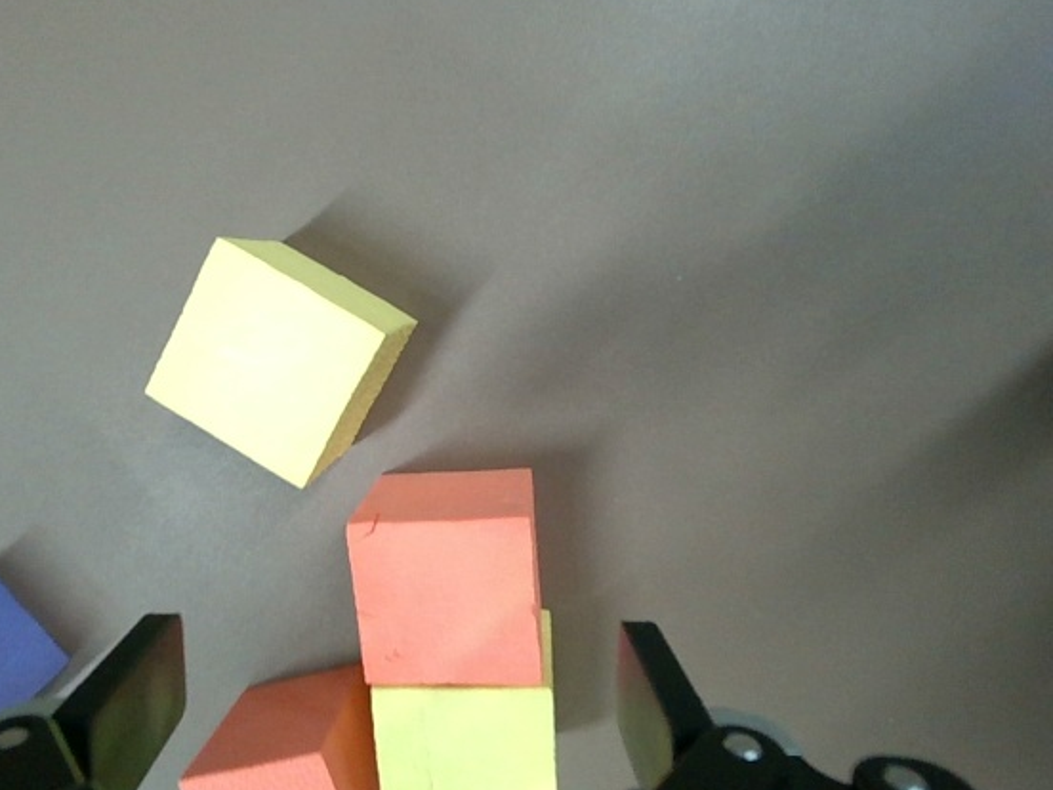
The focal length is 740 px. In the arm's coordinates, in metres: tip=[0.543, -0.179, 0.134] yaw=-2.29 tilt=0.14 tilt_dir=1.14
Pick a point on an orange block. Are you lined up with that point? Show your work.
Orange block: at (439, 542)
Where the gripper would land: (452, 533)
Error right in the picture ~ -0.005 m
Error up in the picture ~ -0.004 m
Picture right, in the arm's axes = (cos(yaw), sin(yaw)) = (cos(-2.29), sin(-2.29)) = (-0.659, -0.752)
Picture up, in the arm's axes = (-sin(yaw), cos(yaw)) = (0.752, -0.659)
Move = error right * picture right + error up * picture up = -0.005 * (-0.659, -0.752) + (-0.004) * (0.752, -0.659) = (0.000, 0.006) m
New position = tip + move = (0.543, -0.179) + (0.000, 0.006) = (0.543, -0.173) m
Length of the move = sqrt(0.000**2 + 0.006**2) = 0.006 m
Lined up (within 0.02 m)? 0.006 < 0.02, so yes
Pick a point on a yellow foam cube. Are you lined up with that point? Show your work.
Yellow foam cube: at (466, 754)
Where the gripper would land: (452, 533)
Error right in the picture ~ 0.003 m
Error up in the picture ~ -0.082 m
Picture right, in the arm's axes = (cos(yaw), sin(yaw)) = (cos(-2.29), sin(-2.29)) = (-0.659, -0.752)
Picture up, in the arm's axes = (-sin(yaw), cos(yaw)) = (0.752, -0.659)
Move = error right * picture right + error up * picture up = 0.003 * (-0.659, -0.752) + (-0.082) * (0.752, -0.659) = (-0.064, 0.052) m
New position = tip + move = (0.543, -0.179) + (-0.064, 0.052) = (0.479, -0.127) m
Length of the move = sqrt((-0.064)**2 + 0.052**2) = 0.082 m
Lined up (within 0.02 m)? 0.082 >= 0.02, so no
